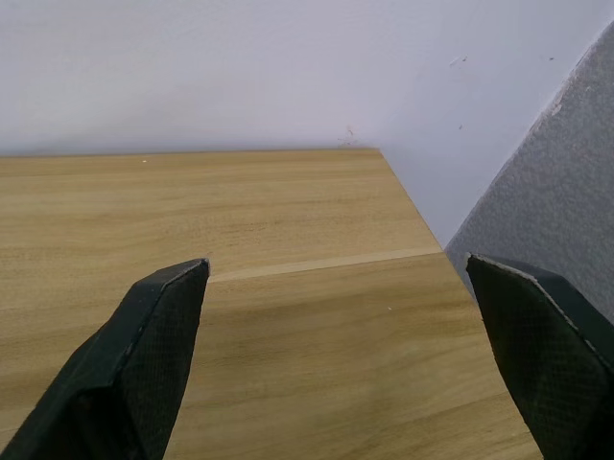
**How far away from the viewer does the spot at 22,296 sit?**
About 16.2 cm

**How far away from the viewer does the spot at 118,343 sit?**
About 6.2 cm

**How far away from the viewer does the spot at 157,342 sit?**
About 6.9 cm

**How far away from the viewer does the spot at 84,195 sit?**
About 20.5 cm

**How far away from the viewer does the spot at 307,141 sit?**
About 25.7 cm

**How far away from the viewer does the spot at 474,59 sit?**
About 25.1 cm

